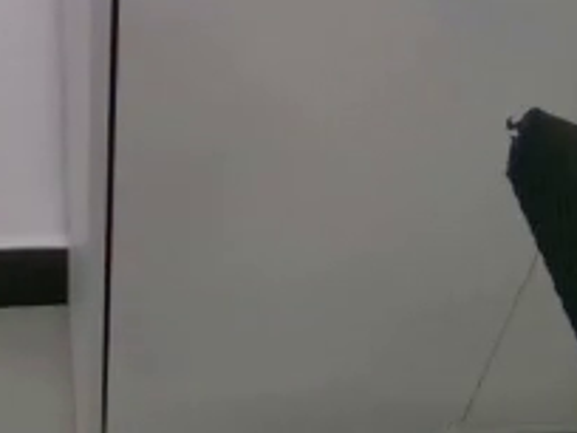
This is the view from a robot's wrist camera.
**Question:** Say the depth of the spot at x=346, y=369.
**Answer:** 64.5 centimetres

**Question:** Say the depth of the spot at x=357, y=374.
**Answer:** 65.1 centimetres

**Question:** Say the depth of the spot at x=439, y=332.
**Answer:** 64.2 centimetres

